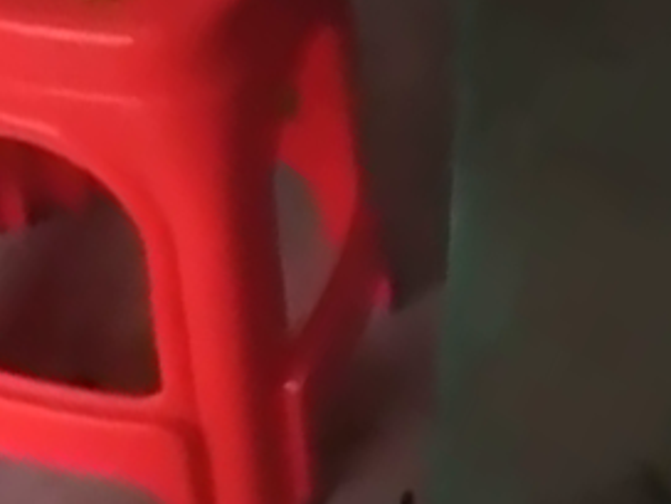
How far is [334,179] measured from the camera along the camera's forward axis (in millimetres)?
1518

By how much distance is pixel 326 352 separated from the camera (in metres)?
1.40

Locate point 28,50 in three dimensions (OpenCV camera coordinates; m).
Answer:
(-0.209, -0.137, 1.097)

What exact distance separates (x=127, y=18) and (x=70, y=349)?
636 millimetres

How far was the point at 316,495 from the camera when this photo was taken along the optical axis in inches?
52.95

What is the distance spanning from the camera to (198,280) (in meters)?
1.20

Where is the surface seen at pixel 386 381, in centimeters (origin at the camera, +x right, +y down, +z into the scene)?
(4.3, 11.1, 137.9)

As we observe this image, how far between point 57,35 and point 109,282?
56.5 cm

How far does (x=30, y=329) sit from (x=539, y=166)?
1.02 m

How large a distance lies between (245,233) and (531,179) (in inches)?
20.08

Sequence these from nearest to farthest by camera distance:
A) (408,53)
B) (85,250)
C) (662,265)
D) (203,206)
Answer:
1. (662,265)
2. (203,206)
3. (85,250)
4. (408,53)

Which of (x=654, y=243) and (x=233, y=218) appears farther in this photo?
(x=233, y=218)

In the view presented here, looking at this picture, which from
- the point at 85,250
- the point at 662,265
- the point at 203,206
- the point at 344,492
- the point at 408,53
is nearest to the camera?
the point at 662,265

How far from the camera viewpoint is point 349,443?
4.467 feet

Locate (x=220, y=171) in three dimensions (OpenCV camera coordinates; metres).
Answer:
(-0.082, -0.058, 1.158)

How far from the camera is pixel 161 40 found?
1.09 meters

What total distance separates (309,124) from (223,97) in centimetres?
31.1

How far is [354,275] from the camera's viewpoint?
4.693 feet

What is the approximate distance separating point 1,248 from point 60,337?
4.39 inches

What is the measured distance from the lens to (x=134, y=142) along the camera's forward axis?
1.10 m

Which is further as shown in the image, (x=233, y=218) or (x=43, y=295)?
(x=43, y=295)

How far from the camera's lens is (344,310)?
1413mm

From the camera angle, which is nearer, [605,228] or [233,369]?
[605,228]
